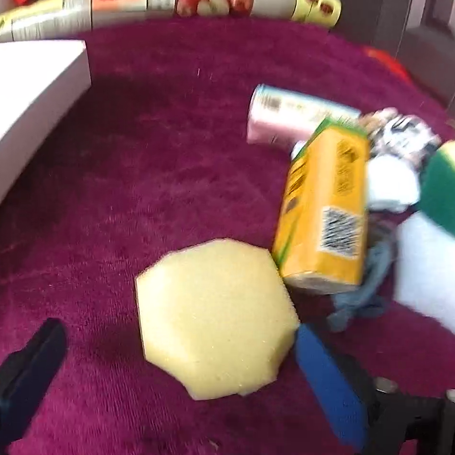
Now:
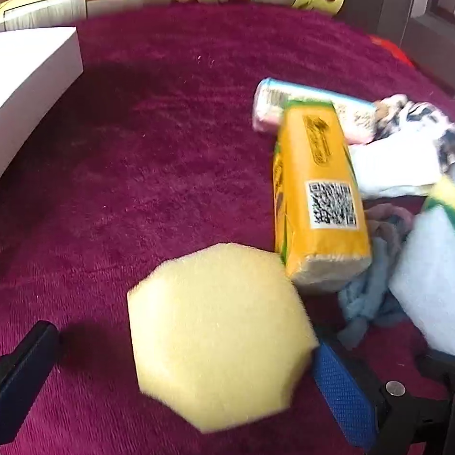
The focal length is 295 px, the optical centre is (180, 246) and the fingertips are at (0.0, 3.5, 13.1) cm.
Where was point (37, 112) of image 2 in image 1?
[50, 122]
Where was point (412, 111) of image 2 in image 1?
[397, 124]
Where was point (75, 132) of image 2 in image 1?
[83, 139]
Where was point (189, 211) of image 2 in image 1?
[187, 212]
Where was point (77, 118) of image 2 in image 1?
[84, 127]
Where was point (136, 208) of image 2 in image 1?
[140, 209]
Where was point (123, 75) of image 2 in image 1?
[127, 88]
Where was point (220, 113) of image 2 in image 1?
[217, 125]
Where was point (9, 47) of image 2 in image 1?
[19, 58]
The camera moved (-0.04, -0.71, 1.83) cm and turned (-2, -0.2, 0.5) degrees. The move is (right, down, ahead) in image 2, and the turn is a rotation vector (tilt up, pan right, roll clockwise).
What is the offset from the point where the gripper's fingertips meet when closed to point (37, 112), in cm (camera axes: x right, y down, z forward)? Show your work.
Same point in image 1: (50, 122)
Lens distortion: too large to triangulate
Depth: about 16.3 cm
Right of the camera: about -9.4 cm
Down from the camera: about -8.8 cm
Offset = (right, down, depth) - fingertips = (-9.4, -8.8, 16.3) - (0.0, 3.5, 13.1) = (-9.4, -12.3, 3.2) cm
Would closing now pinch that exact spot? no
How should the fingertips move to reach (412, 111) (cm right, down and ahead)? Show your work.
Same point in image 1: (397, 124)
Lens distortion: too large to triangulate
Depth: about 13.8 cm
Right of the camera: about 15.8 cm
Down from the camera: about -9.2 cm
Offset = (right, down, depth) - fingertips = (15.8, -9.2, 13.8) - (0.0, 3.5, 13.1) = (15.8, -12.7, 0.7) cm
Would closing now pinch that exact spot? no
